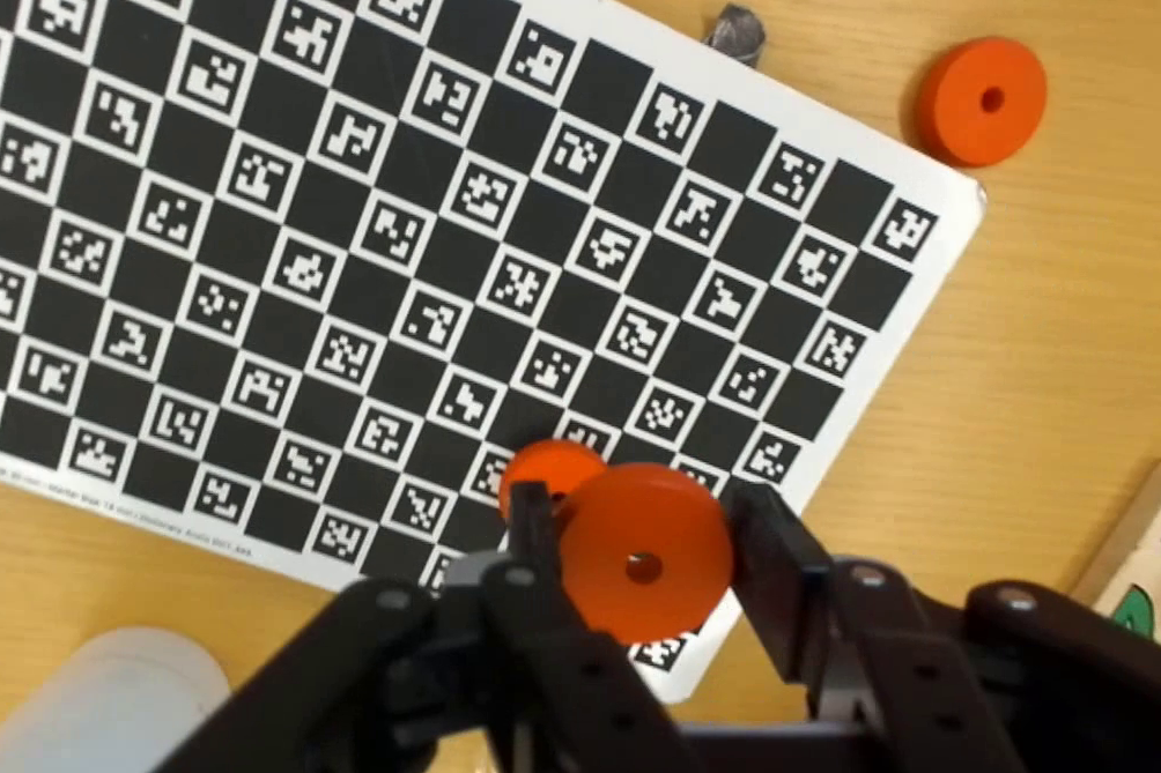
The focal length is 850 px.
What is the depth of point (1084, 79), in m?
0.263
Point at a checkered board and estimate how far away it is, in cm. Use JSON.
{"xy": [294, 250], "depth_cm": 24.6}
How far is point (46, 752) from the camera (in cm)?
21.4
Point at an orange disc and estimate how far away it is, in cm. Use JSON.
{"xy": [982, 94], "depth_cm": 25.4}
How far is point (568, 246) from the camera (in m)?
0.250
